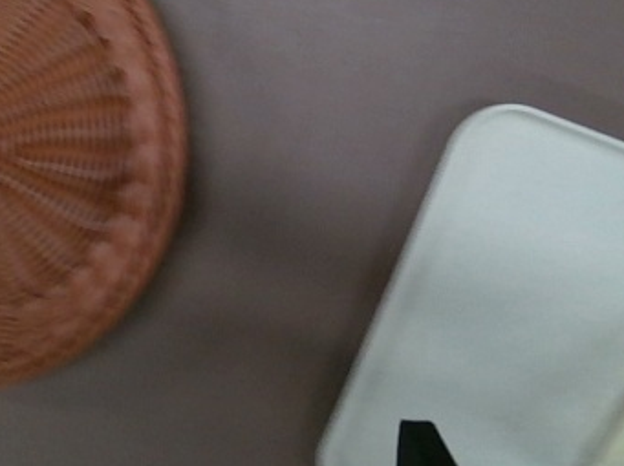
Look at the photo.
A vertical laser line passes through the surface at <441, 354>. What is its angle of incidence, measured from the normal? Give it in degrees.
1
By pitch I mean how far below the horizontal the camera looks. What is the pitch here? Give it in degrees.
78
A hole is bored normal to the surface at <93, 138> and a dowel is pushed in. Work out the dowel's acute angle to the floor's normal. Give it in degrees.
1
